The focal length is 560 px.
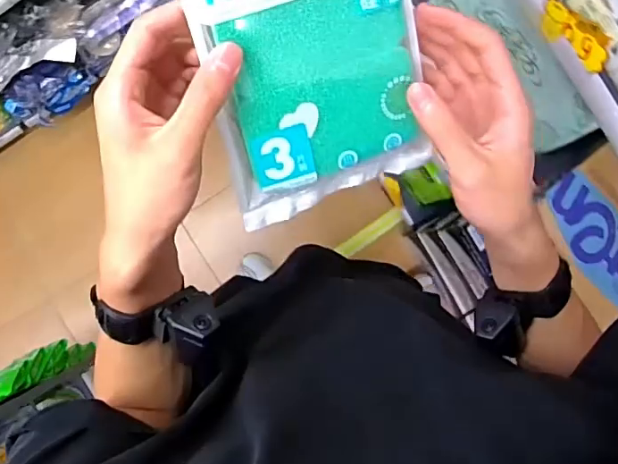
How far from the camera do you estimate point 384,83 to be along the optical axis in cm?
33.0

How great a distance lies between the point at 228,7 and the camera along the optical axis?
0.886ft

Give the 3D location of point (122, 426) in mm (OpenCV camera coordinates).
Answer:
(-130, 151, 382)

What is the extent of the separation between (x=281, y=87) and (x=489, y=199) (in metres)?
0.148

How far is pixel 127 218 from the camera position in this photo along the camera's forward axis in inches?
11.89

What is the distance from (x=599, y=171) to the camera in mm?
855

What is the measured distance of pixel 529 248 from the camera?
1.193ft

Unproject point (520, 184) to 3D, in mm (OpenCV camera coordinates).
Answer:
(136, -24, 335)

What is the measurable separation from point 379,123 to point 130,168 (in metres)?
0.157

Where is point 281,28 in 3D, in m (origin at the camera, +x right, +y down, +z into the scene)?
(-0.013, -0.110, 0.288)

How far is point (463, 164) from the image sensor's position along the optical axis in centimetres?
32.4

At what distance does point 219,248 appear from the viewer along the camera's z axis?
1.684 metres

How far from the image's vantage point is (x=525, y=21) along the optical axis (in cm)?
69.7

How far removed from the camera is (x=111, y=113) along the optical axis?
284 millimetres
